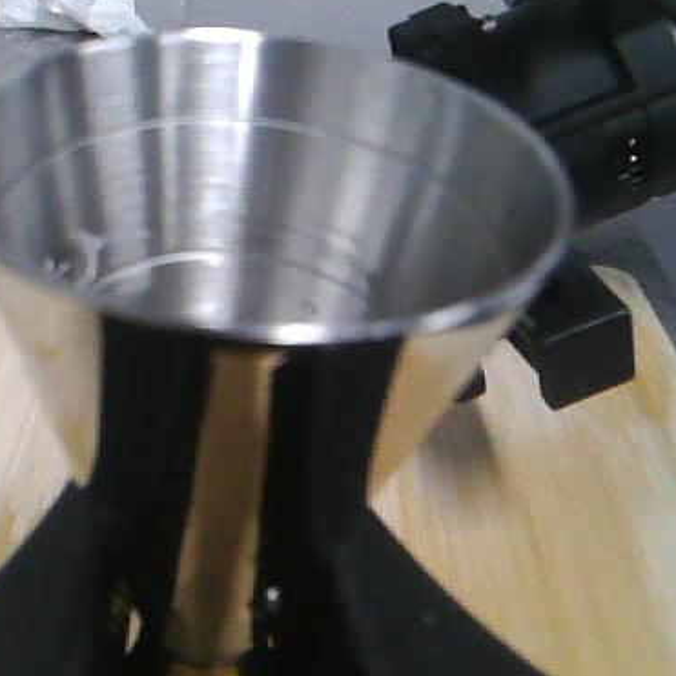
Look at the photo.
In the end effector's own frame, reaching the jigger cup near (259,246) takes a move of 0.5 cm to the right, 3.9 cm up and 1.0 cm back.
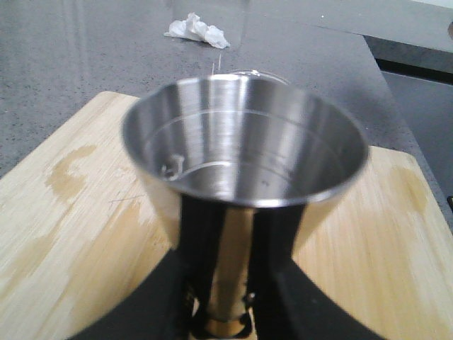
In the end effector's own frame, reaching the tissue takes a move of 4.3 cm to the left, 6.6 cm up and 42.4 cm forward.
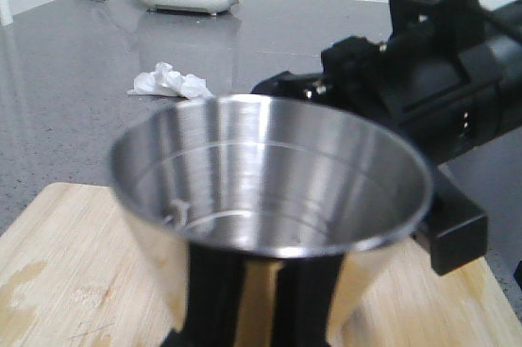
In the end effector's own frame, reaching the jigger cup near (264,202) takes a move of 0.4 cm to the right, 4.0 cm up and 1.0 cm back.
